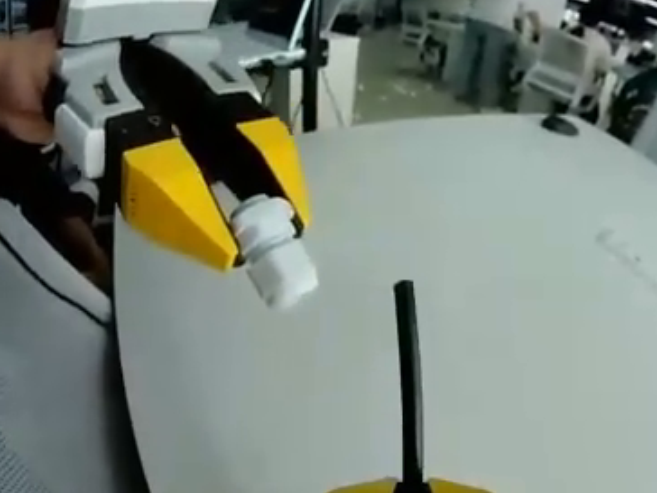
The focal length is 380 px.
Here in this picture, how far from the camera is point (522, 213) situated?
46.5cm

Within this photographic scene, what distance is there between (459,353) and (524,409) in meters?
0.072

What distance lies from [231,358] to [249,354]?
1.5 centimetres

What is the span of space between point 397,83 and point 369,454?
3977 mm

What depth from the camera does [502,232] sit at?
430 millimetres

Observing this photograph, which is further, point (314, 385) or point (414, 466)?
point (314, 385)

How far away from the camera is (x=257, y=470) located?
21.9 centimetres

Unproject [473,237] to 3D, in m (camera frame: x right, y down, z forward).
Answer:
(0.167, -0.013, 0.420)

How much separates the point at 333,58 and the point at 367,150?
4.683ft

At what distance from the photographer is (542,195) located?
0.510 metres

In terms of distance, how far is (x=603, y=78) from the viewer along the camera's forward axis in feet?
7.683

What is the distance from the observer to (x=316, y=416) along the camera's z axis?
25.1 centimetres

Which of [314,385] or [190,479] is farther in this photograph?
[314,385]

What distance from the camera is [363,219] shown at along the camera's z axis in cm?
44.5

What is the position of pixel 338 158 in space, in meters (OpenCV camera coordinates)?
(0.012, -0.136, 0.579)

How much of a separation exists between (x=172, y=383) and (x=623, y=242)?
57.2 cm

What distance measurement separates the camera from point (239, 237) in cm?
11.0

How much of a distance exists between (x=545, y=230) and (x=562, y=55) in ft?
8.767

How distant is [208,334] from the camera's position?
313 mm

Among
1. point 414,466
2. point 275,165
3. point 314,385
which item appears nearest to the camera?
point 414,466

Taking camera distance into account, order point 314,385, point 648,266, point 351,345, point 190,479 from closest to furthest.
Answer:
1. point 190,479
2. point 314,385
3. point 351,345
4. point 648,266

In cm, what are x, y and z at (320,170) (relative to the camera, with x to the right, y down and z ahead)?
(-1.4, -10.9, 54.5)

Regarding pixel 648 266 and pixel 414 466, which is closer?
pixel 414 466
